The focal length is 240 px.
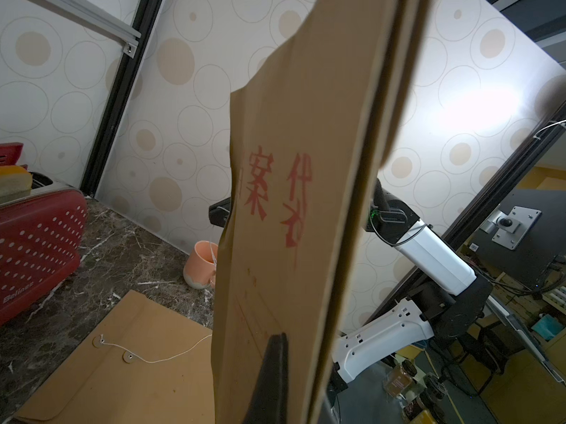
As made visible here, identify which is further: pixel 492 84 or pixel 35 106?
pixel 492 84

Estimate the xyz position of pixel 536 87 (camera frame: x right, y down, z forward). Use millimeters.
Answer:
(654, -301, 601)

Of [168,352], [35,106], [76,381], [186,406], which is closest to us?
[76,381]

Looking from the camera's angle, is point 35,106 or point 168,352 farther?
point 35,106

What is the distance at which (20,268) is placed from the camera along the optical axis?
349mm

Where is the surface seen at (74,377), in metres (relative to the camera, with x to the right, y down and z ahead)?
(-0.317, 0.236, 0.365)

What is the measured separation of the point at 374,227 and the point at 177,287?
0.511 meters

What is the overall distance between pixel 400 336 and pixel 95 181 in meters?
0.900

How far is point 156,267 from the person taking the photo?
62.4 centimetres

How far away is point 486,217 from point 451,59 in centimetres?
41.8

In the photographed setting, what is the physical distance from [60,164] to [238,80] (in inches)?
20.11

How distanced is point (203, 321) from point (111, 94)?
2.028ft

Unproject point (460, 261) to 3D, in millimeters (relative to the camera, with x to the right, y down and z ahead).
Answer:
(309, 81, 409)

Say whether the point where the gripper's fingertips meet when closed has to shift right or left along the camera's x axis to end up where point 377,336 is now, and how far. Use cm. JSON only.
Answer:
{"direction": "right", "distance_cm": 18.9}

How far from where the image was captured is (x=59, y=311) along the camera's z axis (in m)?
0.426

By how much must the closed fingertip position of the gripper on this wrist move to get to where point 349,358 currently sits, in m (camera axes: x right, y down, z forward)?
(0.133, 0.226, 0.382)

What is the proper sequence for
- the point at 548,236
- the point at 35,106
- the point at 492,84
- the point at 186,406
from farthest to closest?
the point at 492,84
the point at 548,236
the point at 35,106
the point at 186,406

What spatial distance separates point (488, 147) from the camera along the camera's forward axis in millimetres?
650

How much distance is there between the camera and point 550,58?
58.2 cm

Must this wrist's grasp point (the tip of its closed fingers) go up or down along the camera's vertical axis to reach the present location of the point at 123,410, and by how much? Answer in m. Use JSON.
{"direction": "down", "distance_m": 0.234}

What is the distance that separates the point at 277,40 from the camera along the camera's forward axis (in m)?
0.618

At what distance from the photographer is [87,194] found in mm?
732

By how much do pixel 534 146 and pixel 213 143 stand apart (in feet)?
2.873

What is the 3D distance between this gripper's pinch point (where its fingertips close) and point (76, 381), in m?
0.454

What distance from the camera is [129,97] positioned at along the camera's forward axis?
2.230 ft

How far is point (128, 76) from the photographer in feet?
2.117

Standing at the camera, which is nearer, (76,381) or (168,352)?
(76,381)
